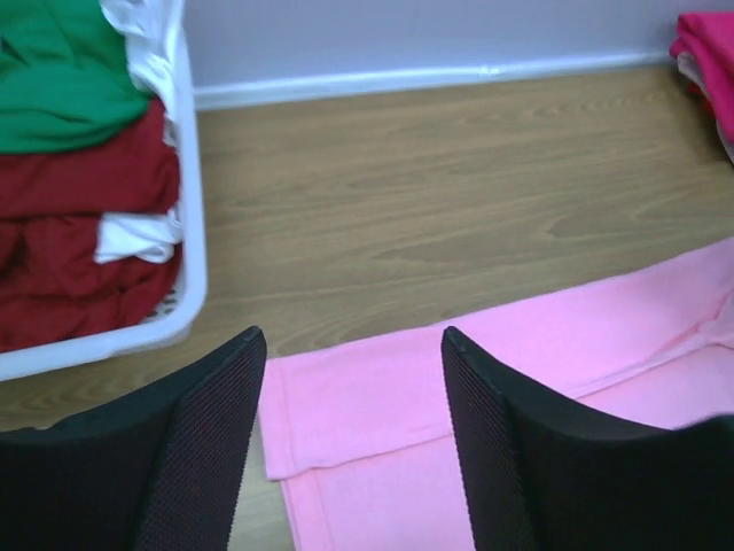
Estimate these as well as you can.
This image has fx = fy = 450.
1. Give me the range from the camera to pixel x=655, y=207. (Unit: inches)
The camera is 19.6 inches from pixel x=655, y=207.
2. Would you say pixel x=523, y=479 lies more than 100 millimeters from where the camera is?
No.
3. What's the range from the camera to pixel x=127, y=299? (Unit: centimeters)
About 38.3 centimeters from the camera.
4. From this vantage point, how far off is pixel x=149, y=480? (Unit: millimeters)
Somewhere near 74 millimeters.
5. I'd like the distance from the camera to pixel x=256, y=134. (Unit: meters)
It's about 0.510 meters away.
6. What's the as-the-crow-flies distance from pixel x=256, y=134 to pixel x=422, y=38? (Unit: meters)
They're about 0.236 meters apart.
